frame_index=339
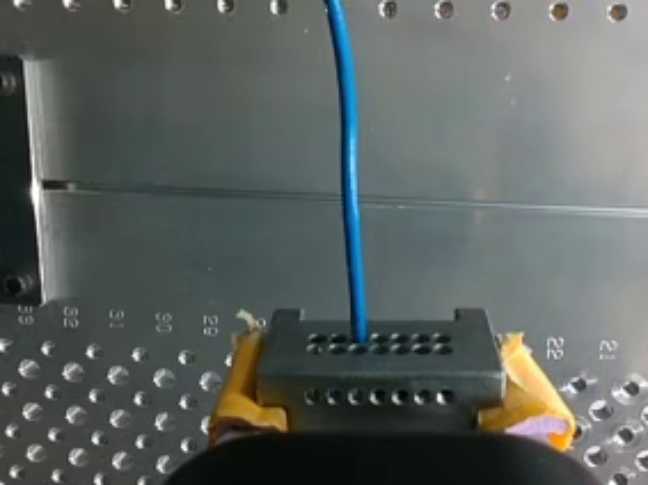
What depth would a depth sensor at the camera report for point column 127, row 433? 30.4 cm
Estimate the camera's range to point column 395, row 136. 26.0 cm
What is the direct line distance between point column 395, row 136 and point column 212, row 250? 8.7 cm
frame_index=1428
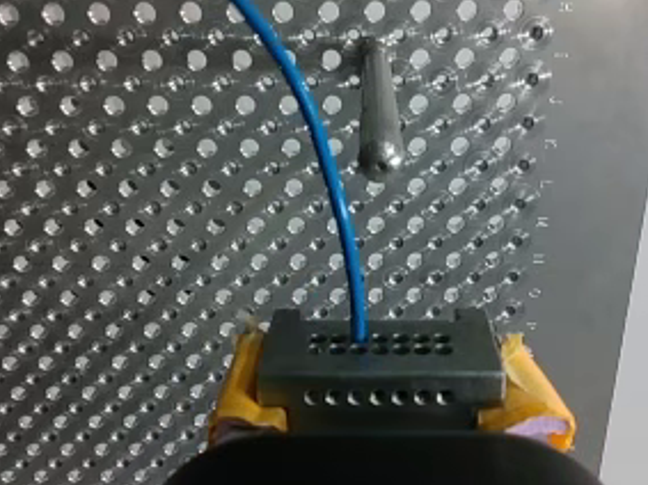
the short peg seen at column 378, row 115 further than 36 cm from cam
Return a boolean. False
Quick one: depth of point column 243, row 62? 31.6 cm
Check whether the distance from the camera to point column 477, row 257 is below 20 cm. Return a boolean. False
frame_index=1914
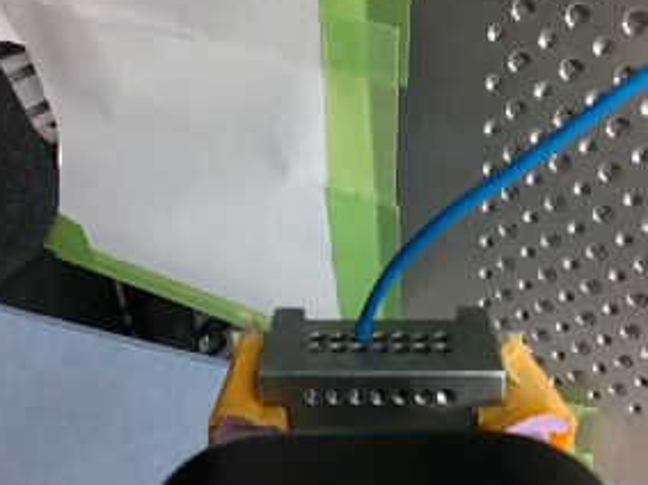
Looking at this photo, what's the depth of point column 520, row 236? 31.1 cm
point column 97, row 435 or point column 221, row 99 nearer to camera Point column 221, row 99
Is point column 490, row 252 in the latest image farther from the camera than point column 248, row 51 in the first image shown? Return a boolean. True
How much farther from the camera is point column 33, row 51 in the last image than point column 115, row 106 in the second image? 15.5 cm
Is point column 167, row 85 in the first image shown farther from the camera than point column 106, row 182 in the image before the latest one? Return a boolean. False
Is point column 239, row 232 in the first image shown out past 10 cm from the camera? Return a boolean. True
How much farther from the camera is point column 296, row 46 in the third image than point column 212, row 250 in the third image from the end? 4.3 cm
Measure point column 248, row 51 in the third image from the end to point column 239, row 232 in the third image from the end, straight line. 6.9 cm
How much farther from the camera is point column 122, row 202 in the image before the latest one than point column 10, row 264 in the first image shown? 5.5 cm
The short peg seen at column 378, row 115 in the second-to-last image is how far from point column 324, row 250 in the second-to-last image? 16.0 cm
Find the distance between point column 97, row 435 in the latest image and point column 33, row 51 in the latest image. 29.9 cm
